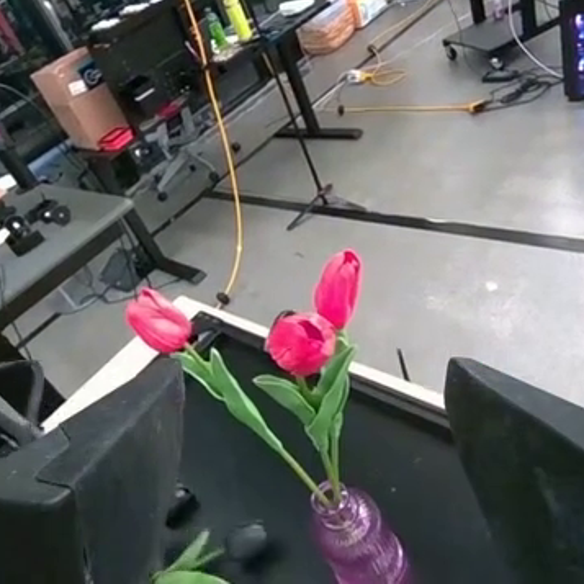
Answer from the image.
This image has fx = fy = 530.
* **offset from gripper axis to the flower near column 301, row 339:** Right: 2 millimeters; down: 66 millimeters
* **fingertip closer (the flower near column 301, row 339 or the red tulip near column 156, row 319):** The flower
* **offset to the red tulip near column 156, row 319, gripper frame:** Left: 96 millimeters; down: 96 millimeters; forward: 248 millimeters
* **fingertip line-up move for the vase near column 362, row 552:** Right: 58 millimeters; down: 294 millimeters
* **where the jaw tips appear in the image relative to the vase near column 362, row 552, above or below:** Above
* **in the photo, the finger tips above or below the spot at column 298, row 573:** Above
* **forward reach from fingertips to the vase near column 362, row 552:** 230 millimeters
